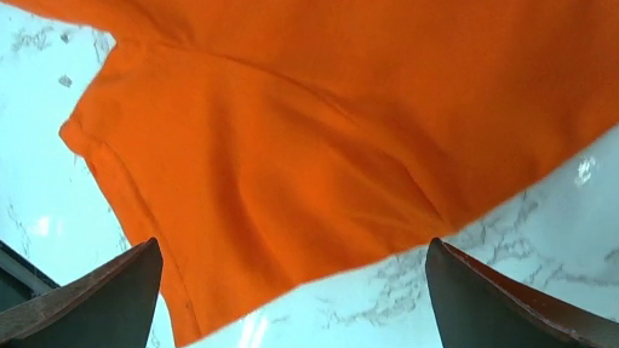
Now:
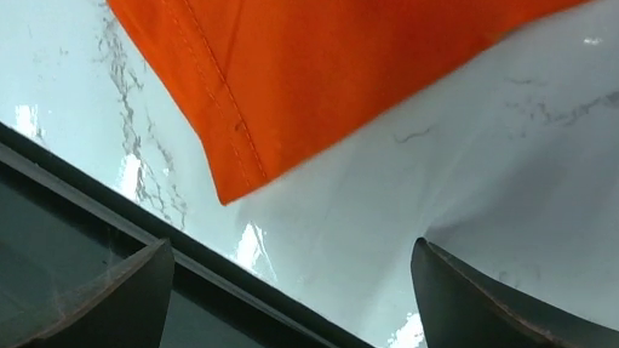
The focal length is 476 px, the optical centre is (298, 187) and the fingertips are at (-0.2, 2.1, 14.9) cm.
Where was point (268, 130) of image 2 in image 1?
[202, 310]
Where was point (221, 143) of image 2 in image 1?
[178, 312]
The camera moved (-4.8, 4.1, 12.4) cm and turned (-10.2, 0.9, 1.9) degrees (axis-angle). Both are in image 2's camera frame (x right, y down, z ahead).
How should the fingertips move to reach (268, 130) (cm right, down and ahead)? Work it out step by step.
Match in image 1: (202, 310)
Lens distortion: small
Corrected for the turn = (202, 310) rotated by (10.2, -0.9, -1.9) degrees = (200, 226)
Disparity in y = 226 - 130 = 96 px
Pixels from centre = 226 - 187 = 39 px
Depth = (focal length * move down - pixels from centre * move ahead) / disparity = (476 * 4.1 - 39 * 12.4) / 96 = (1951.6 - 483.6) / 96 = 1468 / 96 = 15.3 cm
Right of the camera = (x - centre x) * depth / focal length = (268 - 298) * 15.3 / 476 = -1.0 cm
Down from the camera = (y - centre y) * depth / focal length = (130 - 187) * 15.3 / 476 = -1.8 cm
Offset = (right, down, depth) - fingertips = (-1.0, -1.8, 15.3) - (-0.2, 2.1, 14.9) = (-0.8, -3.9, 0.4) cm
Between the fingers? no
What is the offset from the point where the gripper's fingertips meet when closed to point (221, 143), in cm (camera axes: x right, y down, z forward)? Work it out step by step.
Match in image 1: (178, 312)
Lens distortion: small
Corrected for the turn = (178, 312) rotated by (10.2, -0.9, -1.9) degrees = (177, 229)
Disparity in y = 229 - 143 = 86 px
Pixels from centre = 229 - 187 = 42 px
Depth = (focal length * move down - pixels from centre * move ahead) / disparity = (476 * 4.1 - 42 * 12.4) / 86 = (1951.6 - 520.8) / 86 = 1430.8 / 86 = 16.6 cm
Right of the camera = (x - centre x) * depth / focal length = (221 - 298) * 16.6 / 476 = -2.7 cm
Down from the camera = (y - centre y) * depth / focal length = (143 - 187) * 16.6 / 476 = -1.5 cm
Offset = (right, down, depth) - fingertips = (-2.7, -1.5, 16.6) - (-0.2, 2.1, 14.9) = (-2.5, -3.6, 1.7) cm
Between the fingers? no
